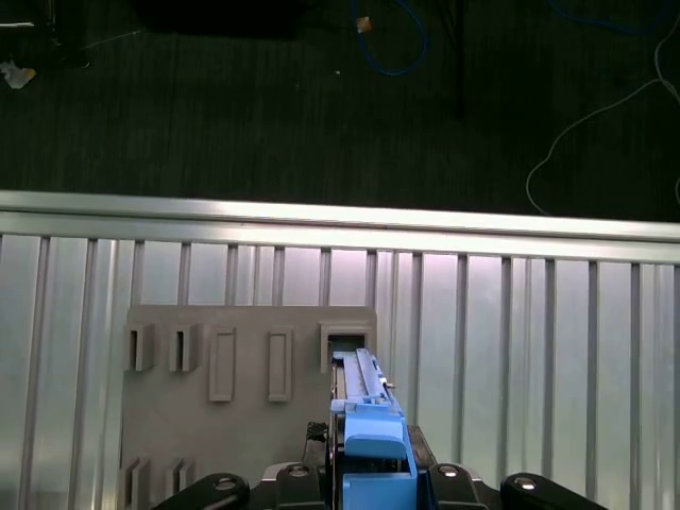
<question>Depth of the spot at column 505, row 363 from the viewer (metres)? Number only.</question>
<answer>0.366</answer>
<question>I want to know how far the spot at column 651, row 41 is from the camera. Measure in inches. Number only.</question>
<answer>50.1</answer>
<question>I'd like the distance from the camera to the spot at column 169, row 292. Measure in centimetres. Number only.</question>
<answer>35.3</answer>
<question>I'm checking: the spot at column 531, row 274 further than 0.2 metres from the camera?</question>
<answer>Yes</answer>
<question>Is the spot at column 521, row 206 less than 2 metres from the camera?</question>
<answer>Yes</answer>
